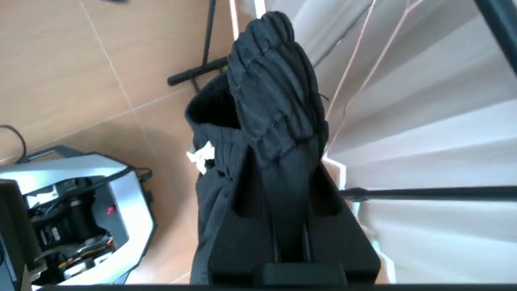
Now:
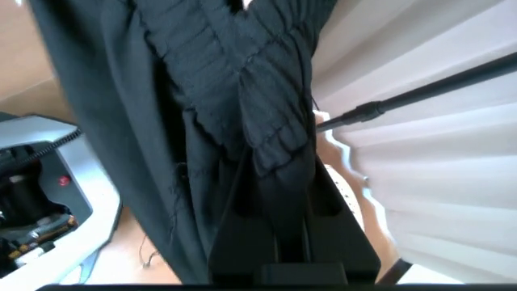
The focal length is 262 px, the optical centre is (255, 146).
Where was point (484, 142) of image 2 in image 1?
[480, 219]
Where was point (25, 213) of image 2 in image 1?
[77, 233]
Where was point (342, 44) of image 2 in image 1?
[357, 111]
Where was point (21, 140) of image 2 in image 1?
[83, 173]
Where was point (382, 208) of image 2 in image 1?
[391, 262]
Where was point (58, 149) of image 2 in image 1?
[110, 183]
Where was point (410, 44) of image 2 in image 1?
[413, 125]
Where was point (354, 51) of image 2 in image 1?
[367, 118]
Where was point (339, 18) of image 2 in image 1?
[354, 92]
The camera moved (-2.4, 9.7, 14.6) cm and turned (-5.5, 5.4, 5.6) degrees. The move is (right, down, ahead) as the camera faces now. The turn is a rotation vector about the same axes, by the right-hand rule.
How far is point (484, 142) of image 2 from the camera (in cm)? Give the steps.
In image 1: (480, 219)
Lens distortion: small
With the camera's turn undone = (480, 219) rotated by (5.5, -5.4, -5.6) degrees = (441, 169)
Shift in x = 441 - 484 = -43 px
Pixels from centre = 441 - 255 = 186 px
Depth = (focal length * move right - pixels from centre * move ahead) / shift = (262 * (-2.4) - 186 * 14.6) / (-43) = (-628.8 - 2715.6) / (-43) = -3344.4 / (-43) = 77.8 cm
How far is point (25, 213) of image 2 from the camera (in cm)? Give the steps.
In image 1: (77, 233)
Lens distortion: small
With the camera's turn undone = (77, 233) rotated by (5.5, -5.4, -5.6) degrees = (54, 230)
Shift in x = 54 - 25 = 29 px
Pixels from centre = 54 - 255 = -201 px
Depth = (focal length * move right - pixels from centre * move ahead) / shift = (262 * (-2.4) - (-201) * 14.6) / 29 = (-628.8 - (-2934.6)) / 29 = 2305.8 / 29 = 79.5 cm
